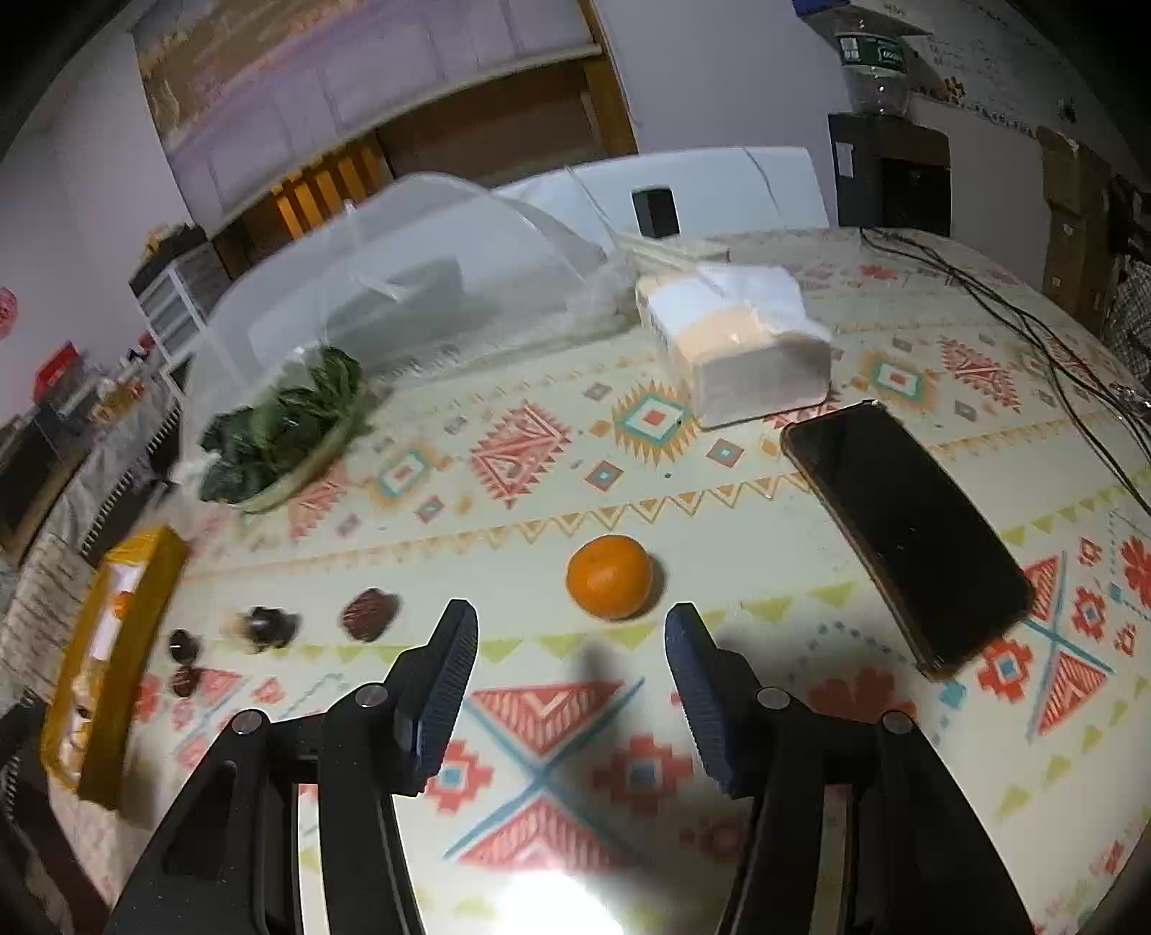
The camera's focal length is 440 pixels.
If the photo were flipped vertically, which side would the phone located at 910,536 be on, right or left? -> right
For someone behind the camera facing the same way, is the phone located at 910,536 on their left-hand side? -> no
